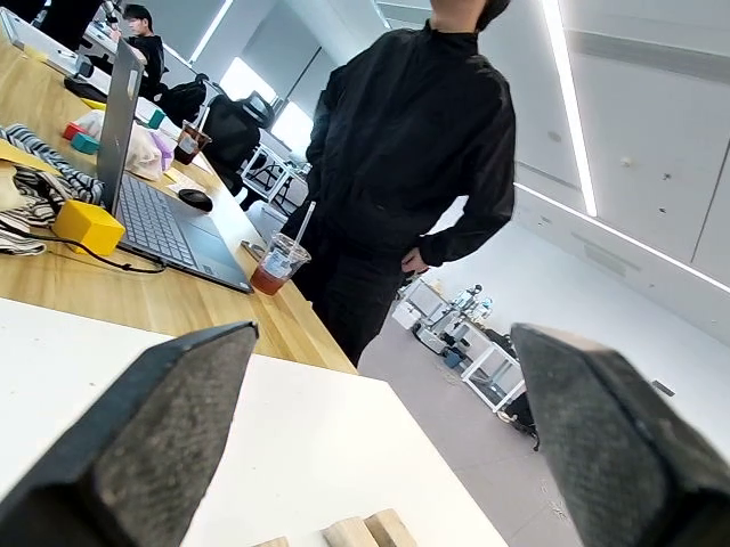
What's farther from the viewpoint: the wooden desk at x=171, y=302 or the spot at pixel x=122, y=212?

The spot at pixel x=122, y=212

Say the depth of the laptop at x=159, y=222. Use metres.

About 0.648 metres

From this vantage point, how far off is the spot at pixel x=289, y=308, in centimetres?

About 76.9 centimetres

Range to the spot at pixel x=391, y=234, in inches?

About 35.8 inches

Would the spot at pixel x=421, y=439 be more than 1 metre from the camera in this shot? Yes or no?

No

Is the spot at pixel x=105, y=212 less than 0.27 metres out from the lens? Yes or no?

No

